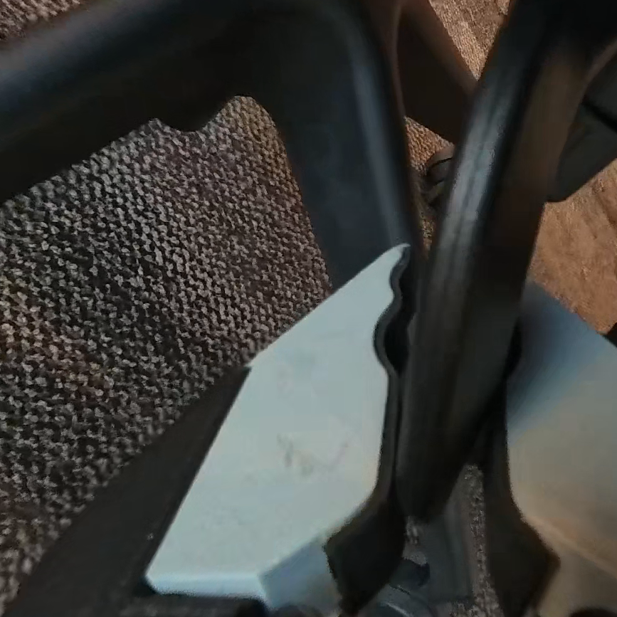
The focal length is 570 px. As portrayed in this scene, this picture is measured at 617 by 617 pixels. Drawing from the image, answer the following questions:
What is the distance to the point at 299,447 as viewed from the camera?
8.3cm

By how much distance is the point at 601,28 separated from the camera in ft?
0.224

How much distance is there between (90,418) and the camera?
0.347 m

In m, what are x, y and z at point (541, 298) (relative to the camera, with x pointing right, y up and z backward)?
(0.046, 0.002, -0.104)

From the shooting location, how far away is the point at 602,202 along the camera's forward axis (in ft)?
2.902

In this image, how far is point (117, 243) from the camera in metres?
0.385

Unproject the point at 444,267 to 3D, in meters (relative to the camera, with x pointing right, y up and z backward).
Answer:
(0.017, 0.005, -0.067)

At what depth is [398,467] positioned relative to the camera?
7.6 centimetres

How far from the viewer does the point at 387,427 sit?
8.3 centimetres

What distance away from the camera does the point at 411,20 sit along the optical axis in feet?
0.989

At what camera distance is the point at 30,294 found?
1.151ft
